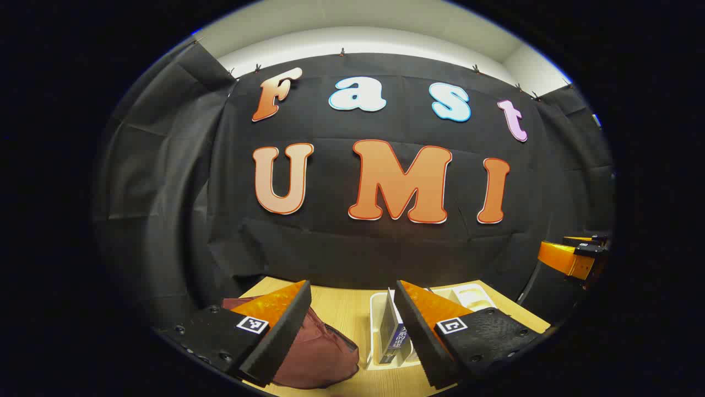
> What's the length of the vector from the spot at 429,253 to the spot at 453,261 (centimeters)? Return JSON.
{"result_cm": 13.7}
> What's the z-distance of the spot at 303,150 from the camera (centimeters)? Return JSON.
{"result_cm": 65.2}
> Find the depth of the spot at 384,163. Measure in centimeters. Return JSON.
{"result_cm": 61.2}
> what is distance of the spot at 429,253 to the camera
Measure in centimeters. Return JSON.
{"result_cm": 64.4}
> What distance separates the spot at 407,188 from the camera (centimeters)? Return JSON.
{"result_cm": 61.1}
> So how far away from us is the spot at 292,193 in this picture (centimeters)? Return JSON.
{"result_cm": 66.3}
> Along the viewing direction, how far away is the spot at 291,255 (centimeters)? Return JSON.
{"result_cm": 68.8}
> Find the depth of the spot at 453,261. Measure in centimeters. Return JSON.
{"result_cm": 64.4}
